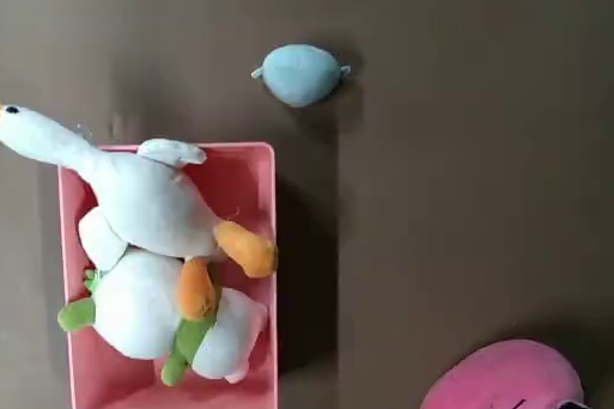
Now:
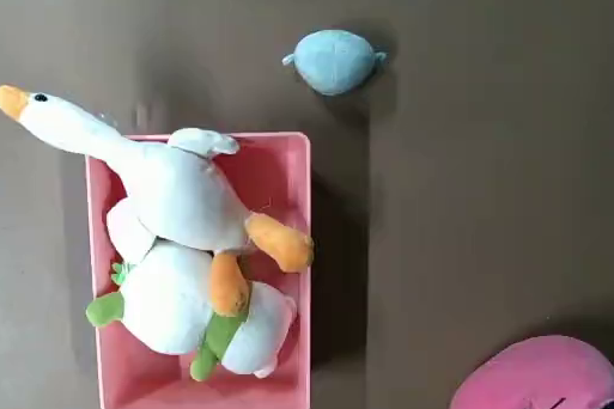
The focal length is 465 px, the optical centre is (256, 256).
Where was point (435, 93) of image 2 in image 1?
[400, 105]
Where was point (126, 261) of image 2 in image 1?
[98, 268]
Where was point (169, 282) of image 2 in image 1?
[139, 288]
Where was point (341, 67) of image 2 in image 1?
[306, 80]
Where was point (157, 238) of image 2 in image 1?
[128, 245]
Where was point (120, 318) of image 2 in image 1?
[92, 324]
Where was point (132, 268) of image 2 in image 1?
[104, 275]
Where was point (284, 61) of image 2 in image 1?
[253, 75]
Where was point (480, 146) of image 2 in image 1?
[445, 156]
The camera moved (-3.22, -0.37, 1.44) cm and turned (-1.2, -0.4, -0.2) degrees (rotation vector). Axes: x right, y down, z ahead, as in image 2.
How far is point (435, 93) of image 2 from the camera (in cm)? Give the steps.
Match in image 1: (400, 105)
Lens distortion: small
Corrected for the turn = (400, 105) rotated by (1.2, 0.4, 0.2) degrees = (405, 94)
Disparity in x = 405 - 435 = -30 px
Pixels from centre = 405 - 256 = 149 px
Depth = (focal length * move right - pixels from centre * move ahead) / disparity = (465 * (-3.22) - 149 * 1.44) / (-30) = (-1497.3 - 214.56) / (-30) = -1711.86 / (-30) = 57.1 cm
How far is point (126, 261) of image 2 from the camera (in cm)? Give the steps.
Match in image 1: (98, 268)
Lens distortion: small
Corrected for the turn = (98, 268) rotated by (1.2, 0.4, 0.2) degrees = (102, 258)
Disparity in x = 102 - 126 = -24 px
Pixels from centre = 102 - 256 = -154 px
Depth = (focal length * move right - pixels from centre * move ahead) / disparity = (465 * (-3.22) - (-154) * 1.44) / (-24) = (-1497.3 - (-221.76)) / (-24) = -1275.54 / (-24) = 53.1 cm
